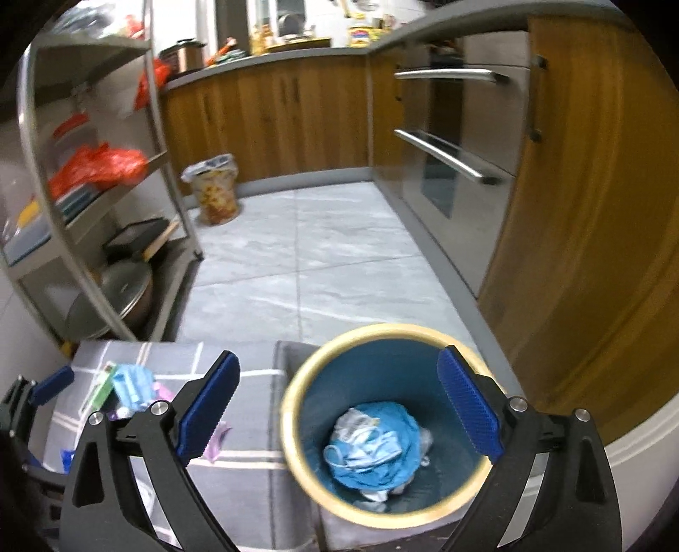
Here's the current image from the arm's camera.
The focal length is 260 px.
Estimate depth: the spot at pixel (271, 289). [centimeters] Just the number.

81.3

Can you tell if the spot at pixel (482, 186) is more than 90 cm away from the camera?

No

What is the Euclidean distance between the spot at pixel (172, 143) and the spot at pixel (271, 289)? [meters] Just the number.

1.096

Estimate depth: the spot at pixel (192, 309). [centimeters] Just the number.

75.9

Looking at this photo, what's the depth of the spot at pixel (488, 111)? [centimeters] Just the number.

37.7

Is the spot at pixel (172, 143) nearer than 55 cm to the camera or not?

No

